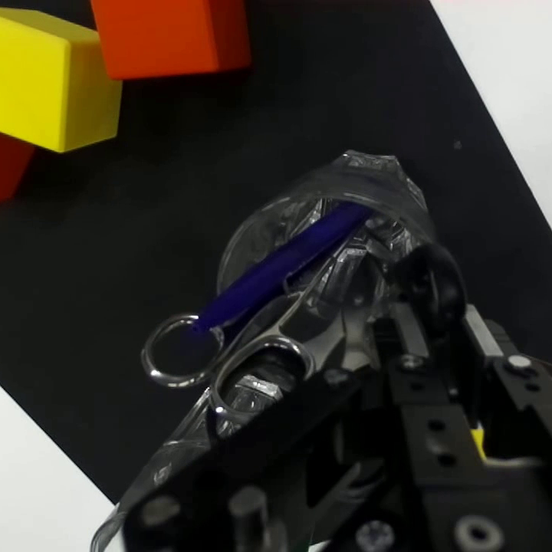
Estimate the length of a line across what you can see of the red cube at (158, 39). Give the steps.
Actual span: about 6.6 cm
Endpoints: (100, 39), (249, 39)
Span in pixels = 249 - 100 = 149 px
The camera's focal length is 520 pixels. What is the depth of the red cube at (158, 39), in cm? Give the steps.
Depth = focal length * actual span / span in pixels = 520 * 6.6 / 149 = 23.0 cm
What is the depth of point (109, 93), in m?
0.26
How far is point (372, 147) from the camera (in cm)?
26.8
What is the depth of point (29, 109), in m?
0.23
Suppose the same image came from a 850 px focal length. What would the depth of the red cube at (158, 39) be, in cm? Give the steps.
Depth = focal length * actual span / span in pixels = 850 * 6.6 / 149 = 37.7 cm
